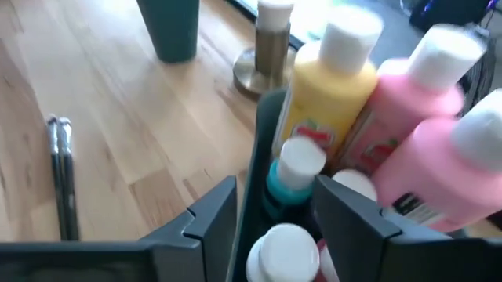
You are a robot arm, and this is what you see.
**In the camera image, which way does the gripper travel when it goes straight from the yellow bottle near column 333, row 79 over to the dark cup: left or right?**
left

**If you packed items into a bag while scanning the picture left to right, would the dark cup go in after the yellow bottle near column 333, row 79?**
no

